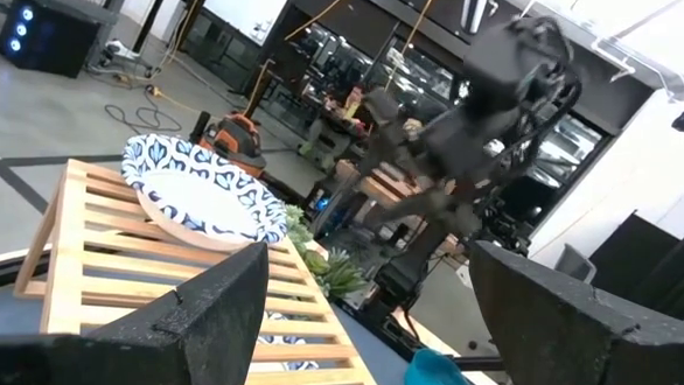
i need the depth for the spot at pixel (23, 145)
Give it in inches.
75.3 in
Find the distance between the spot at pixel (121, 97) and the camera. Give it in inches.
127.1 in
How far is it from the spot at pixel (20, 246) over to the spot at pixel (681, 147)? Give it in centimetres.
496.1 cm
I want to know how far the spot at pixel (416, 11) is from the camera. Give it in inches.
171.1 in
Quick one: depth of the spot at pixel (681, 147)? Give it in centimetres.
357.5 cm
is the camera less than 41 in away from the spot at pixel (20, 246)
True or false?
false
